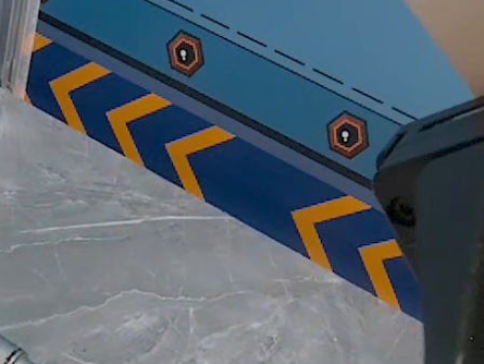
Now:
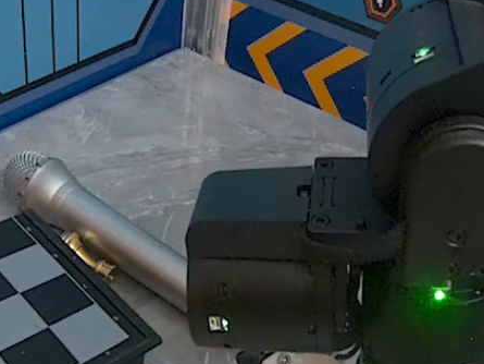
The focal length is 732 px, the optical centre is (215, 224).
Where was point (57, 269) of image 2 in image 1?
out of view
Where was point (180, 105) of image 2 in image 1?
out of view
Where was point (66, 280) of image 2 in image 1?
out of view
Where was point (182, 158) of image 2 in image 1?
out of view
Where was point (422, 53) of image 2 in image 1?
moved
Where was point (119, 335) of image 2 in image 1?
out of view
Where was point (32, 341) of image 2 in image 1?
out of view
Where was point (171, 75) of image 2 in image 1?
out of view
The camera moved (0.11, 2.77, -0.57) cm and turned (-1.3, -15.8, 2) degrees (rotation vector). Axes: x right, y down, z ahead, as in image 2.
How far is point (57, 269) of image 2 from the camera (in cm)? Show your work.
Same point in image 1: out of view, so can't triangulate
Depth by eye: about 50.0 cm
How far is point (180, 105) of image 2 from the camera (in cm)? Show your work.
Same point in image 1: out of view, so can't triangulate
Depth by eye: about 77.2 cm
